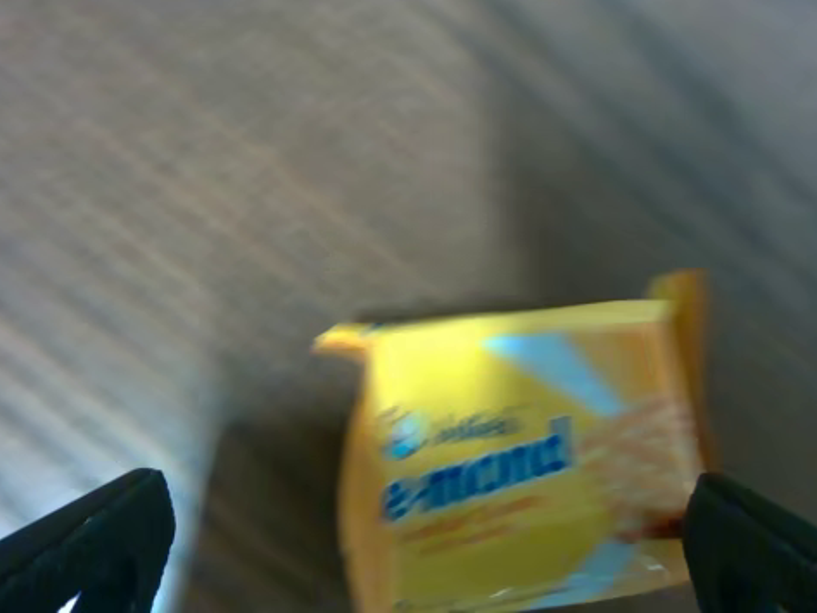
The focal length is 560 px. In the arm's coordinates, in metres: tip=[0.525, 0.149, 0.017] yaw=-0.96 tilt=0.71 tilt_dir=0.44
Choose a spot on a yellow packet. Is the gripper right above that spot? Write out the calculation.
Yellow packet: pixel (525, 463)
Spot straight below the gripper: (415, 499)
Error right in the image ≈ 0.020 m
Error up in the image ≈ 0.006 m
Image right, in the arm's axes = (cos(yaw), sin(yaw)) = (cos(-0.96), sin(-0.96)) = (0.574, -0.819)
Image up, in the arm's axes = (-sin(yaw), cos(yaw)) = (0.819, 0.574)
Move = error right × image right + error up × image up = 0.020 × (0.574, -0.819) + 0.006 × (0.819, 0.574) = (0.016, -0.013) m
New position = tip + move = (0.525, 0.149) + (0.016, -0.013) = (0.541, 0.136) m
Distance to move = √(0.016² + (-0.013)²) = 0.021 m
Lined up (within 0.02 m)? 0.021 ≥ 0.02, so no
